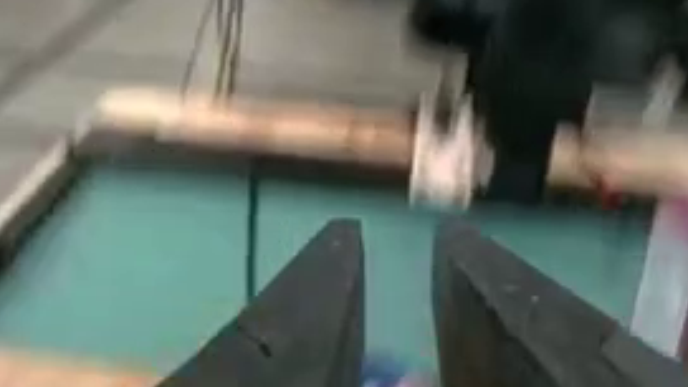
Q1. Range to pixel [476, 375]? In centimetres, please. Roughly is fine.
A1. That's 9cm.

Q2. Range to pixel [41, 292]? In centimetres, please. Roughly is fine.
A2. That's 56cm.

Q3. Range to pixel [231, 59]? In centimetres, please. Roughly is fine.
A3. That's 132cm.

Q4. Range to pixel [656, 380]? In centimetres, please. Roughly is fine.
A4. That's 7cm.

